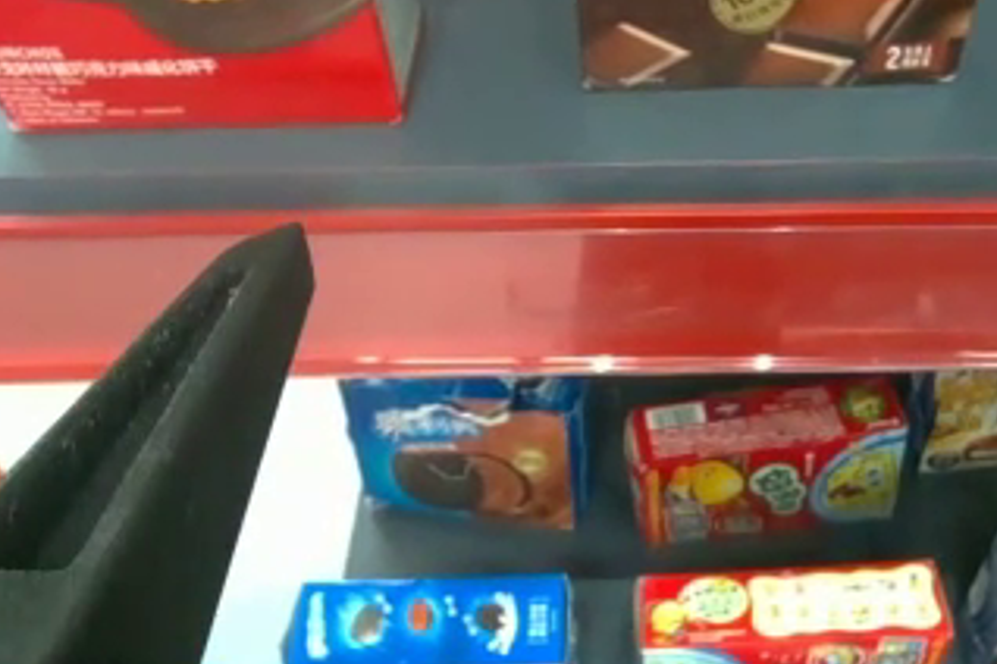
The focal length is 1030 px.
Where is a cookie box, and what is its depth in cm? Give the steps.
Pixel: (763, 640)
Opposite edges: (641, 648), (951, 631)
Size in the image = √((951 - 641)² + (648 - 631)²) = 310 px
True size ≈ 14.9 cm
Depth = focal length · true size / size in the image = 1030 · 14.9 / 310 = 49.5 cm
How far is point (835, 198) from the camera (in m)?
0.228
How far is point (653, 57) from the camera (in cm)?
23.6
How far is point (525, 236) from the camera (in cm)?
22.7
